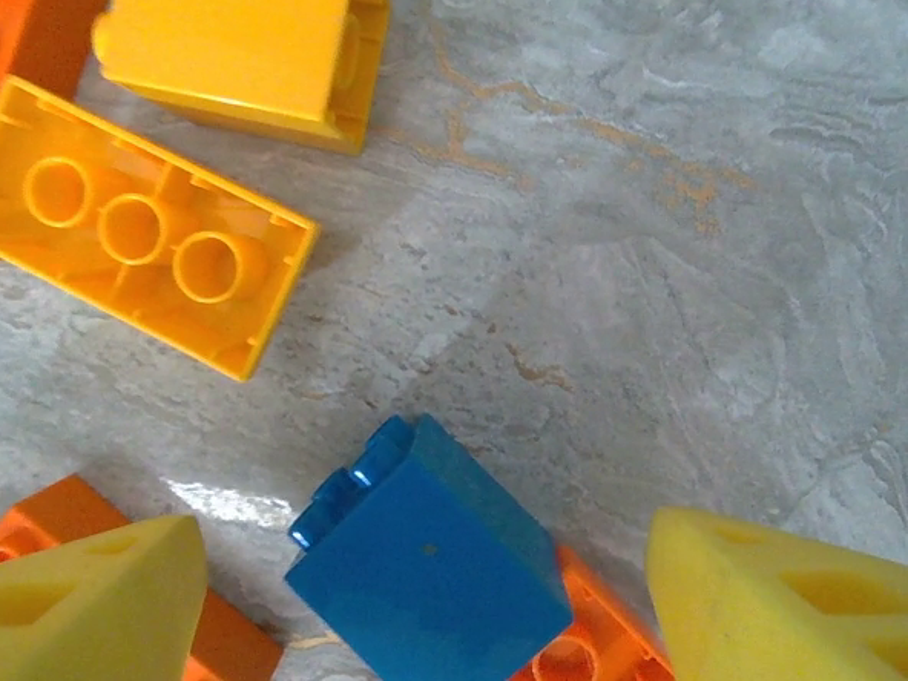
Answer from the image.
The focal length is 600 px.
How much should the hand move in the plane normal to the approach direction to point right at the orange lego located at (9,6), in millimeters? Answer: It's 77 mm to the left and 76 mm up in the gripper's frame.
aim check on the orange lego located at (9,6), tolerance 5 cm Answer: nope
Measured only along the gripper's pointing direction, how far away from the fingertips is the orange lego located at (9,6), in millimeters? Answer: 55 mm.
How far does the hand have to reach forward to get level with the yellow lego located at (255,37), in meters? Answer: Roughly 0.035 m ahead of the tips.
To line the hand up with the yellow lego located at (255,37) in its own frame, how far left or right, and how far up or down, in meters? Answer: In the gripper frame, pointing the fingers straight at the yellow lego located at (255,37) calls for a shift of 0.027 m to the left and 0.071 m up.
